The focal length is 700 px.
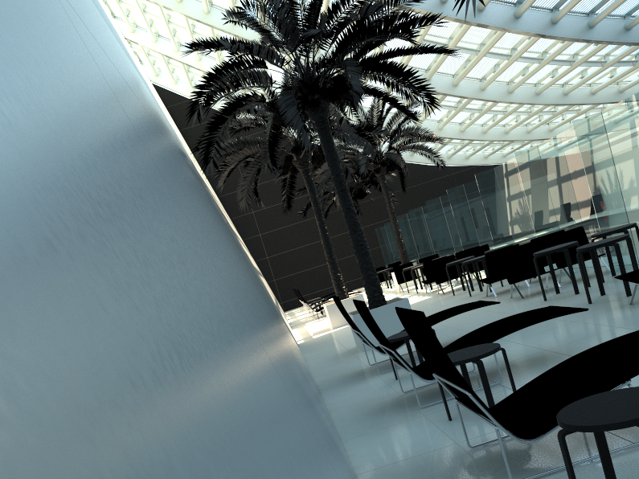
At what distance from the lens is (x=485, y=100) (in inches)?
996

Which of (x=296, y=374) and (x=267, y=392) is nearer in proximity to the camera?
(x=267, y=392)

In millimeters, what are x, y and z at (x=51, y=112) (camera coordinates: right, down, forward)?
(-449, -209, 1214)

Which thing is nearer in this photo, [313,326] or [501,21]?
[501,21]

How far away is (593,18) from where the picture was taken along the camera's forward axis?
62.3ft

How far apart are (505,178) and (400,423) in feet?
40.1

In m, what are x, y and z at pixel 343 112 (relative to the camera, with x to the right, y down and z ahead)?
(0.48, -2.52, 14.92)

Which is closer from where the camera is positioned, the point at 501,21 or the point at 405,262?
the point at 501,21

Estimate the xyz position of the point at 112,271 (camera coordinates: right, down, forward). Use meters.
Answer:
(-0.28, 0.04, 0.93)

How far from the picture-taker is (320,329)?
19.0 m

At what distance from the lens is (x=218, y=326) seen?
5.89 ft

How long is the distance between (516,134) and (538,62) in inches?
368

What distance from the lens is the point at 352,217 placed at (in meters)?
12.6

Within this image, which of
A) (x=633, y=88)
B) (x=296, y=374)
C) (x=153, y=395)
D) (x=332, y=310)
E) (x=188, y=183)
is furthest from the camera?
(x=633, y=88)

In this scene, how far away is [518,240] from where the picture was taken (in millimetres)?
17697

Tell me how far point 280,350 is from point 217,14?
21.9 m

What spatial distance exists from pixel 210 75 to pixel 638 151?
7008 mm

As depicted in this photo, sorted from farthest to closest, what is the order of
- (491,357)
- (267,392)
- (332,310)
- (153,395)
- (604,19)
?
(604,19), (332,310), (491,357), (267,392), (153,395)

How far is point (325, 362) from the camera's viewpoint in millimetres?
11978

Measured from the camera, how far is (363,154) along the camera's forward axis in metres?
26.9

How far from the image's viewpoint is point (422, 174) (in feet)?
124

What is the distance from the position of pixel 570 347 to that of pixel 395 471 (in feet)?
10.6

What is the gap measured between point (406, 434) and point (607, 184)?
8112mm
